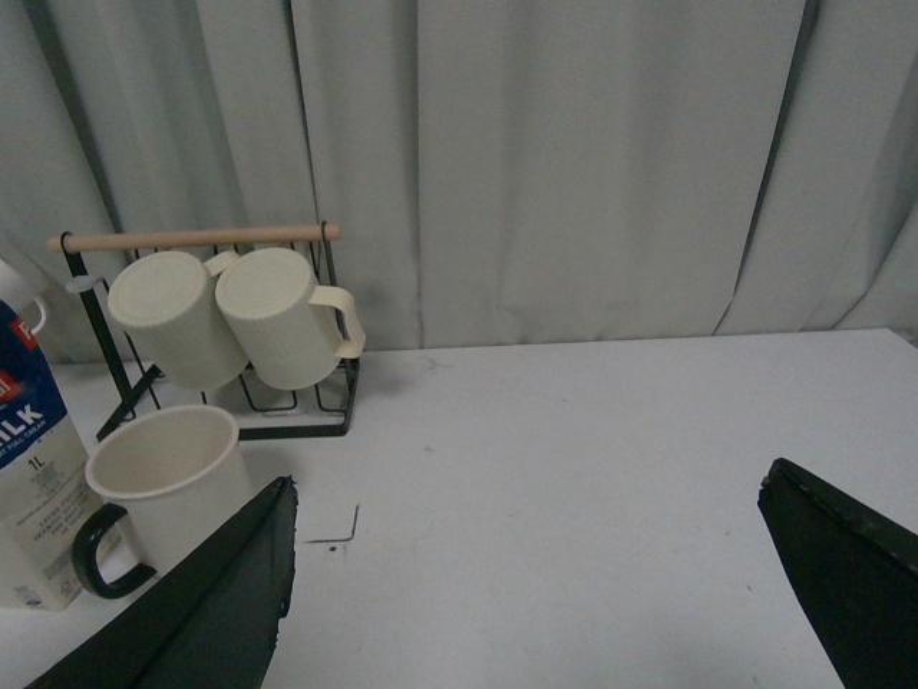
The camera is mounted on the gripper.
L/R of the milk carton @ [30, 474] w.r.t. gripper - Left.
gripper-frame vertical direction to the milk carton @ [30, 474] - Down.
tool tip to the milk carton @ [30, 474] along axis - 0.180 meters.
